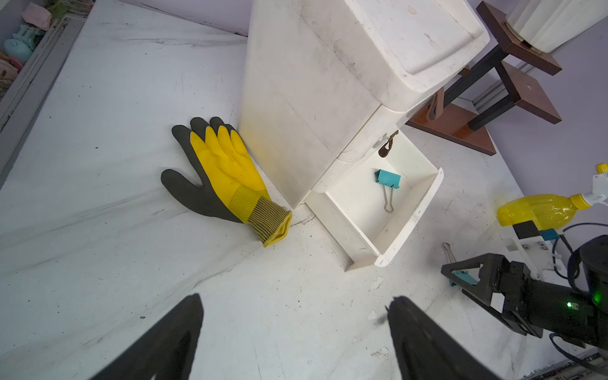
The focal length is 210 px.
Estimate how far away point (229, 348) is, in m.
0.260
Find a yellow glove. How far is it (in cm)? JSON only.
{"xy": [237, 184], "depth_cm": 31.8}
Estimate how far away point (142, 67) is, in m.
0.390
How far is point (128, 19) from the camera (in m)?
0.426
